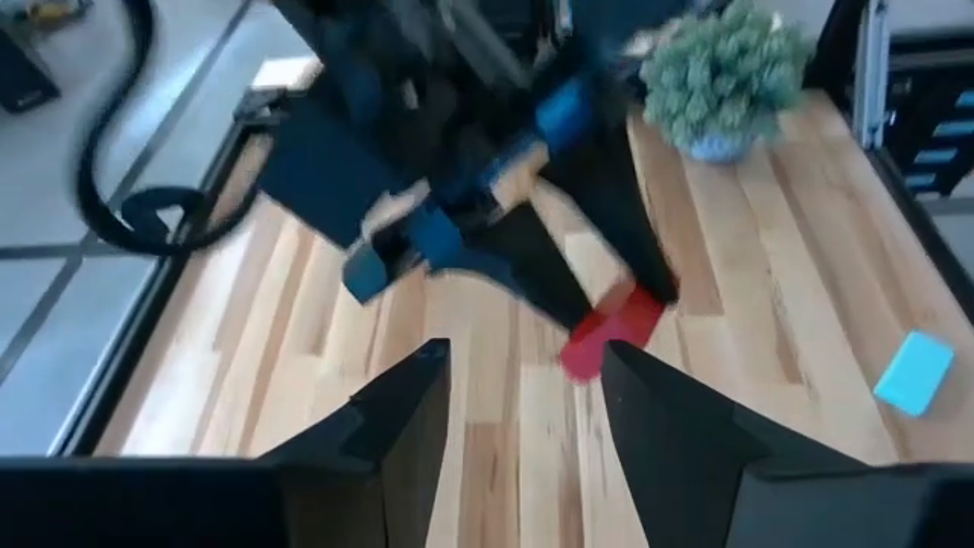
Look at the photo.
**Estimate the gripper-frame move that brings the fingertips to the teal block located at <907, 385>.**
You'd move 0.294 m to the right, 0.140 m down and 0.212 m forward.

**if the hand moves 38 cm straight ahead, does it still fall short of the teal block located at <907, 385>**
no

